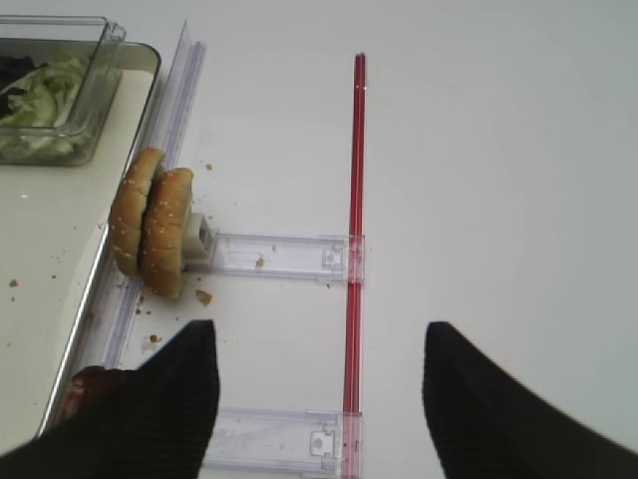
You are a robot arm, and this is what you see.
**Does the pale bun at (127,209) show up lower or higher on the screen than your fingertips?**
higher

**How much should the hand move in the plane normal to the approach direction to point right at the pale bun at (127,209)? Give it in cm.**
left by 11.6 / down by 2.6

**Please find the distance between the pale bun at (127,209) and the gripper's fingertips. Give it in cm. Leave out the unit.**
21.6

